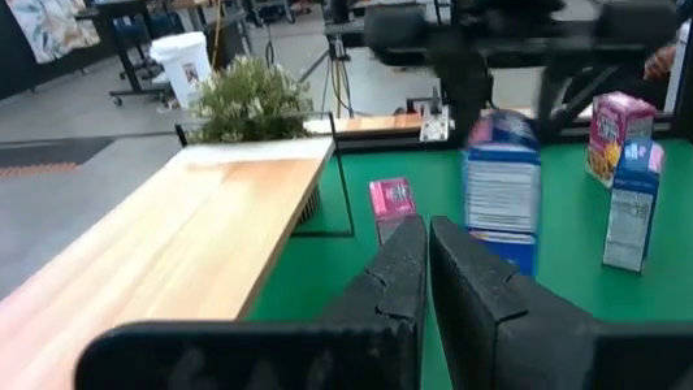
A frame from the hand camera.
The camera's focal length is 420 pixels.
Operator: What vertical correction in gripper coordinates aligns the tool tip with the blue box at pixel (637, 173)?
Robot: down 95 mm
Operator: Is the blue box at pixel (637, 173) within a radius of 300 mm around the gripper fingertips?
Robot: no
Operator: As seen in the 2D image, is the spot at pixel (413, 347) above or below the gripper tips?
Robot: below
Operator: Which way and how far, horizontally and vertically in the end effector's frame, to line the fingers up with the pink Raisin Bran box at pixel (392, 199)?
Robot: left 8 mm and down 123 mm
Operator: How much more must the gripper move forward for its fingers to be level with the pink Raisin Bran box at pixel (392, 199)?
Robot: 280 mm
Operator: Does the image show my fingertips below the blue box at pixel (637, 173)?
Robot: yes
